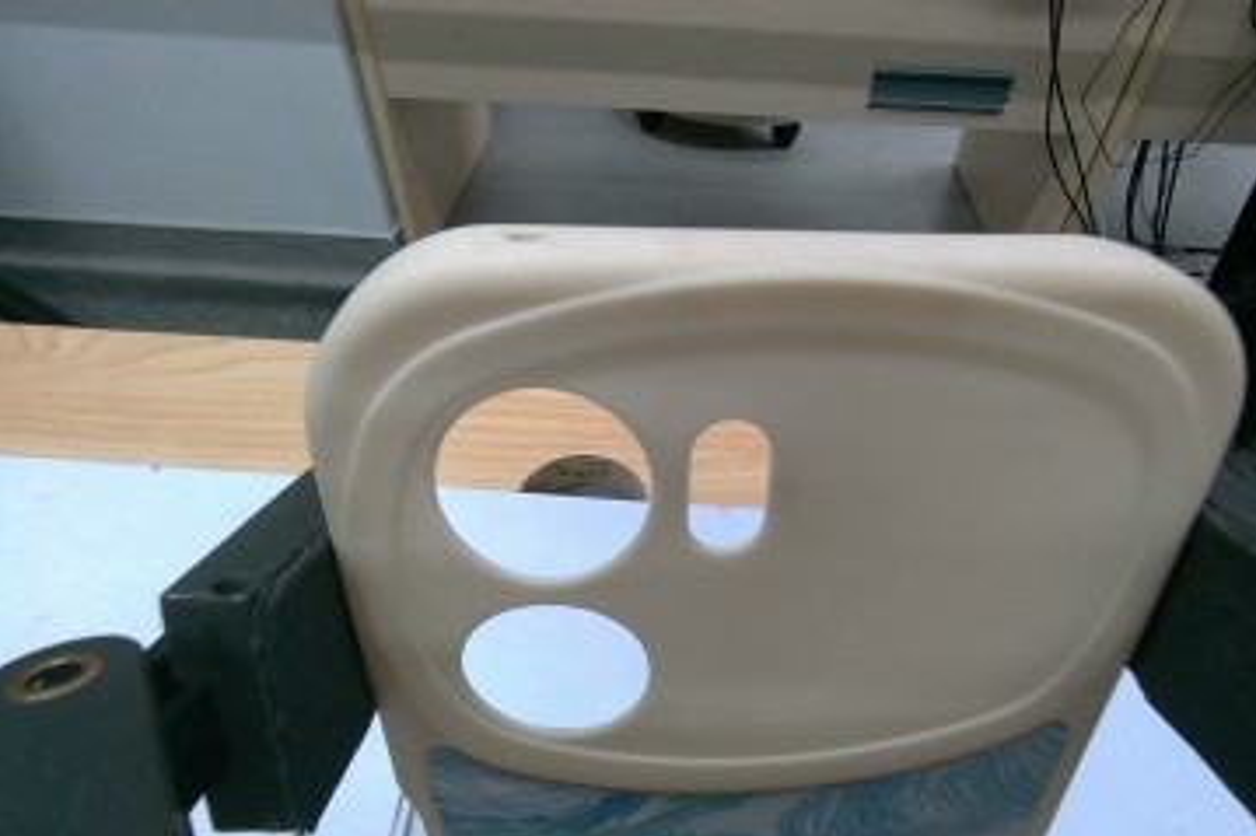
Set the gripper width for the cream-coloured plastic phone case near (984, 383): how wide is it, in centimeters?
roughly 8cm

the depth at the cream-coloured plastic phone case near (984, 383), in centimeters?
Approximately 7cm.

